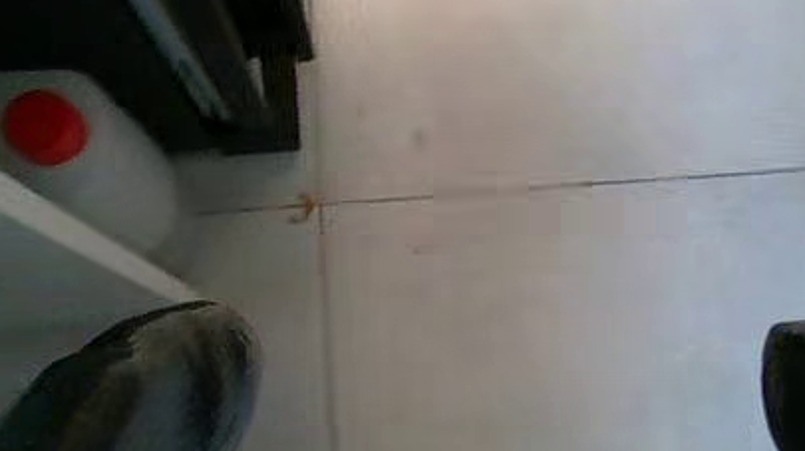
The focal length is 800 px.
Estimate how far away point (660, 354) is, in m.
0.660
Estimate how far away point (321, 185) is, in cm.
68.4
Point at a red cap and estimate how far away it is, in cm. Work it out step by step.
Location: (66, 146)
Edge pixels: (44, 90), (44, 165)
Apparent span = 165 - 90 = 75 px
True span ≈ 4.5 cm
Depth = focal length * true span / apparent span = 800 * 4.5 / 75 = 48.0 cm
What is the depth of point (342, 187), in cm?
68.4
